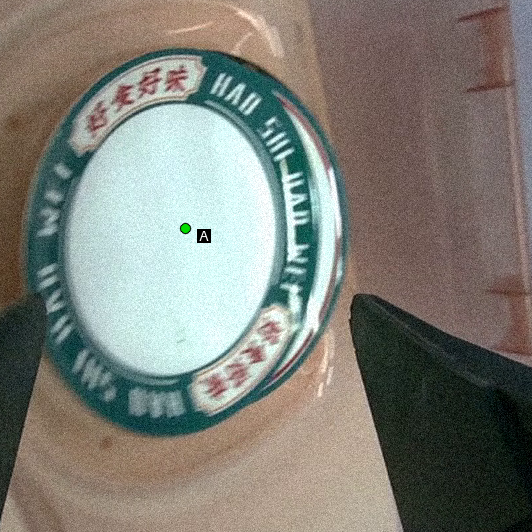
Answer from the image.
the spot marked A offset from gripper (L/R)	Left by 0.8 cm.
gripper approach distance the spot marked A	12.6 cm.
